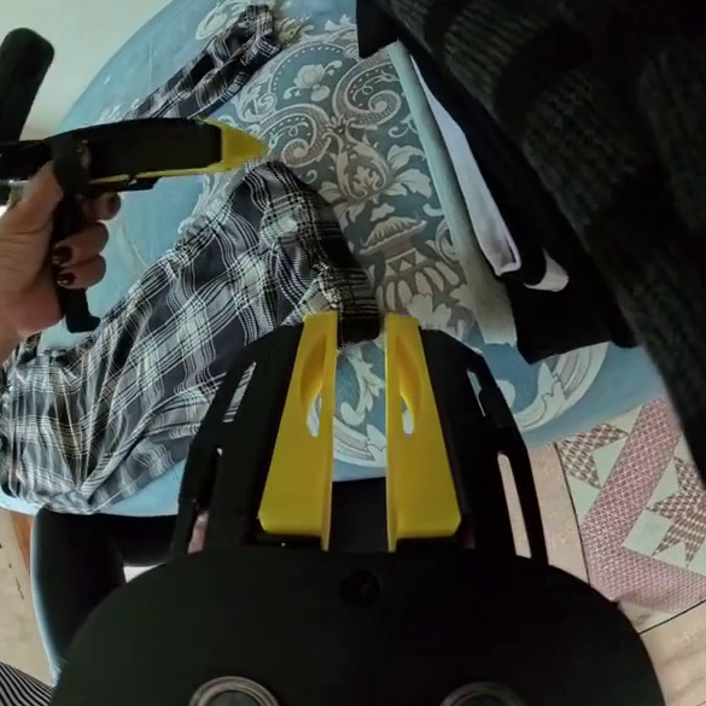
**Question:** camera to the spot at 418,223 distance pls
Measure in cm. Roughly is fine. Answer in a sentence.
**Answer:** Measured from the camera, the spot at 418,223 is 22 centimeters away.

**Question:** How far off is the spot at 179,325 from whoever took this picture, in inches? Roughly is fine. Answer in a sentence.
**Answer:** The range from the camera to the spot at 179,325 is 12 inches.

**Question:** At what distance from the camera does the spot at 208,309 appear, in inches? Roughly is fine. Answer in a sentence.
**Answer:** The spot at 208,309 appears at a camera distance of 11 inches.

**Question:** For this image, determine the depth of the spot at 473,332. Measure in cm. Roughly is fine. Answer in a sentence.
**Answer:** The depth of the spot at 473,332 is 20 centimeters.

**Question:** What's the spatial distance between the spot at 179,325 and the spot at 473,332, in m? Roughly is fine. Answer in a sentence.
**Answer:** The direct distance between the spot at 179,325 and the spot at 473,332 works out to 0.26 meters.

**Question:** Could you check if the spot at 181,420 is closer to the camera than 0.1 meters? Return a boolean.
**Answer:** false

